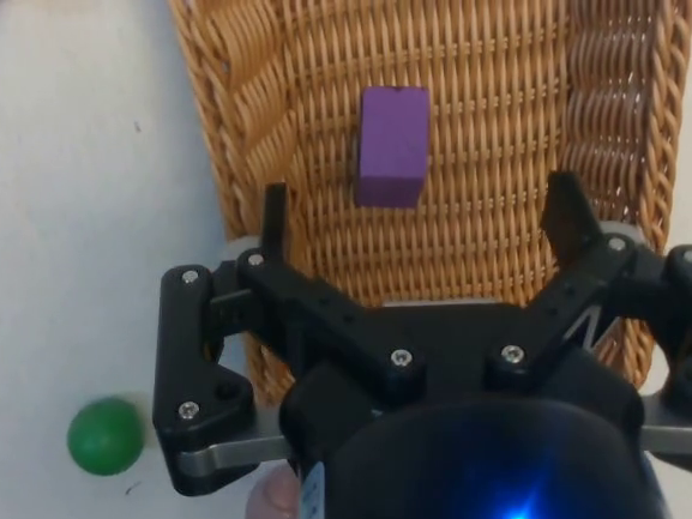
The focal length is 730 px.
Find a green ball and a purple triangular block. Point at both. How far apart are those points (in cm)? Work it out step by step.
Green ball: at (104, 438), depth ~ 41.7 cm
Purple triangular block: at (392, 145), depth ~ 32.2 cm
Difference across the image ~ 21.2 cm
Depth difference = 41.7 - 32.2 = 9.5 cm
Total distance = sqrt(difference across the image**2 + depth difference**2) = sqrt(21.2**2 + 9.5**2) = 23.2 cm
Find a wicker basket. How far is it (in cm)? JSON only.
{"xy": [223, 107], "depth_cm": 28.8}
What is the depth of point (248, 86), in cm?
30.5
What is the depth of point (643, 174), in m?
0.31
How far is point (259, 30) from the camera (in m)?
0.31
